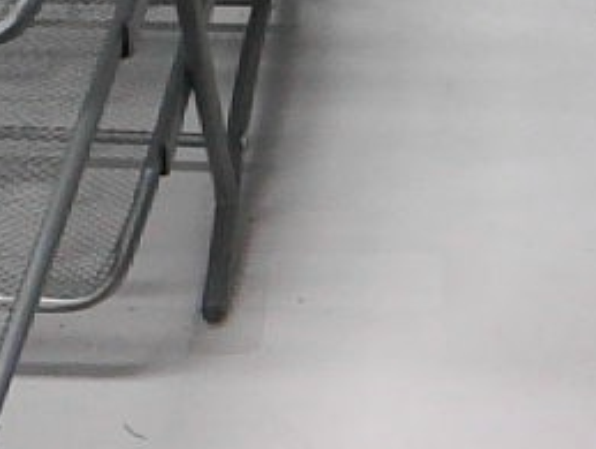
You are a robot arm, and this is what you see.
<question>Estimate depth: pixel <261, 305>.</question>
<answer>490 mm or so.</answer>
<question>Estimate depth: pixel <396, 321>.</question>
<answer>475 mm or so.</answer>
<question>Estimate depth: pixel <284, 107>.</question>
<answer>566 mm or so.</answer>
